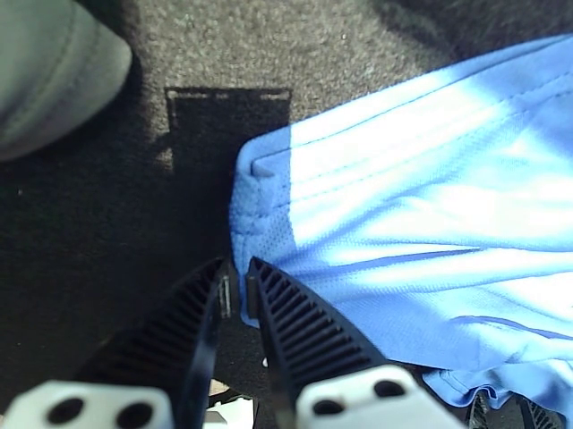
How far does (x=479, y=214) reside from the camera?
16.4cm

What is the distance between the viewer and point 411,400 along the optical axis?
0.07 metres

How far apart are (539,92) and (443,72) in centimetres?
3.3

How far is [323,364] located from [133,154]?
0.10m

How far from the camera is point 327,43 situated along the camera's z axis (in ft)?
0.43

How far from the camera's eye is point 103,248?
7.09 inches

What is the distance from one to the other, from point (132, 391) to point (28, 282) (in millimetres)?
153

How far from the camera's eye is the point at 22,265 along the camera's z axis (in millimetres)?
188

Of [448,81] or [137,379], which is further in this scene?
[448,81]

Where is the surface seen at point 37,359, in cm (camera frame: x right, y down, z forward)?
(-14.0, 8.8, 23.9)

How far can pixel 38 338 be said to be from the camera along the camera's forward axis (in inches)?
8.86

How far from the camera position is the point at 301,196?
151 mm

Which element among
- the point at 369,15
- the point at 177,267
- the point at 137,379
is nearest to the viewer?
the point at 137,379

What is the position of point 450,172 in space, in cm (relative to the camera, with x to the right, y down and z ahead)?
(6.5, -1.4, 15.3)

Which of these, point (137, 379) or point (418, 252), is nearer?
point (137, 379)

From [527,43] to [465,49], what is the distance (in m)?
0.02

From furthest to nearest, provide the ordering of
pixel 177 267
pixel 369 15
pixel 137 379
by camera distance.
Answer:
pixel 177 267 > pixel 369 15 > pixel 137 379

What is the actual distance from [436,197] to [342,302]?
59 mm

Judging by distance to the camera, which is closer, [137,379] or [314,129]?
[137,379]

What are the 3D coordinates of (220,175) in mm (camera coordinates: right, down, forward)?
(-21, -13, 155)

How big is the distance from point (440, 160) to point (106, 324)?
18.1cm

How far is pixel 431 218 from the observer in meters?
0.16

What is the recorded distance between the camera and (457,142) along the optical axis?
14.5 cm
